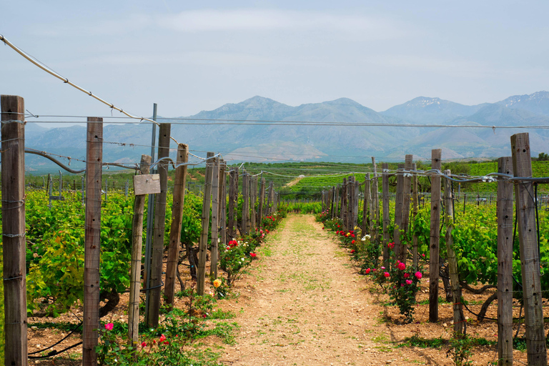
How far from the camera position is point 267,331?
18.8ft

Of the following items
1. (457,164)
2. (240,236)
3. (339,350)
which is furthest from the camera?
(457,164)

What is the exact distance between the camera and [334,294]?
790cm

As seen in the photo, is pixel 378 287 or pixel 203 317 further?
pixel 378 287

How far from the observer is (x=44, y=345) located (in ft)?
14.8

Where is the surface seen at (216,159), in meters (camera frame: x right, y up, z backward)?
(-1.06, 0.44, -7.66)

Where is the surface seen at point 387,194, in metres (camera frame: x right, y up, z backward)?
(2.61, -0.26, -9.55)

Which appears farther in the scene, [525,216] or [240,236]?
[240,236]

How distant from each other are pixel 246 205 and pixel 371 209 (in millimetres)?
4128

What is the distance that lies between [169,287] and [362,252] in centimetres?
672

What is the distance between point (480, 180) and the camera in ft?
13.2

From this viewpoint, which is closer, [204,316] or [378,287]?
[204,316]

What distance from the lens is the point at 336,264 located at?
10977 mm

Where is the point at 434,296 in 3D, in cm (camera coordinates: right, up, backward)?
(226, -160, -586)

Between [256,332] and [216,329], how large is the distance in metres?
0.55

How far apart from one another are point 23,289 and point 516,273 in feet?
17.0

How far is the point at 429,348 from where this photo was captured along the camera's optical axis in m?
4.91

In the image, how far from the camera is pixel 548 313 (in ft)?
19.2

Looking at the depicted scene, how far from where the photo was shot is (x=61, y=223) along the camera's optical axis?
222 inches

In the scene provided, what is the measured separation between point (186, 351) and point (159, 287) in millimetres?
1011

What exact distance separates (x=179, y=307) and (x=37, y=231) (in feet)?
9.43

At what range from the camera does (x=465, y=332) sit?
4.75 meters

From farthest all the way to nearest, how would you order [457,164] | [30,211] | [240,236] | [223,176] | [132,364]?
[457,164] → [240,236] → [223,176] → [30,211] → [132,364]
